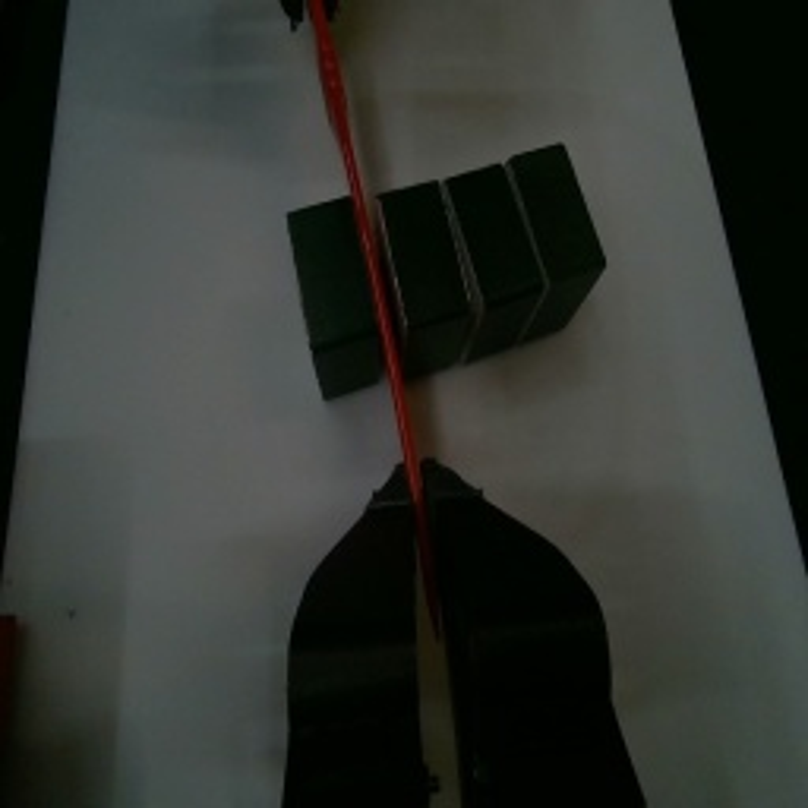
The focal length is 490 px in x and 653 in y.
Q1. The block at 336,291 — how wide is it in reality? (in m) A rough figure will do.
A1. 0.02

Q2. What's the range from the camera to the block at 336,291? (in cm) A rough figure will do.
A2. 14

